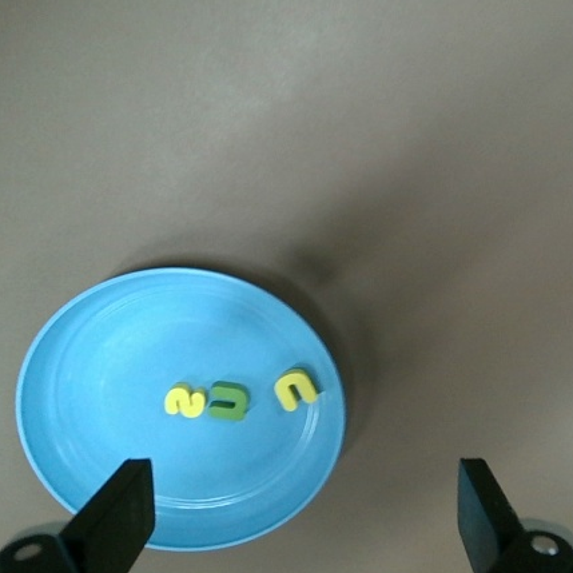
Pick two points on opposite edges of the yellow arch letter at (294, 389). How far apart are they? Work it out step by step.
True size ≈ 2.5 cm
Opposite edges: (278, 398), (311, 381)
Apparent size = √((311 − 278)² + (398 − 381)²) = 37 px
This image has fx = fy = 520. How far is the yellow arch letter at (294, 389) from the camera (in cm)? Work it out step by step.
Depth = focal length × true size / apparent size = 520 × 2.5 / 37 = 35.1 cm
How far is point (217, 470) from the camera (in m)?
0.34
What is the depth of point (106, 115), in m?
0.29
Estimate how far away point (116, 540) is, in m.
0.12
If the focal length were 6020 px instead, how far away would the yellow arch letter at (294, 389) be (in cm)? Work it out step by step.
Depth = focal length × true size / apparent size = 6020 × 2.5 / 37 = 406.8 cm
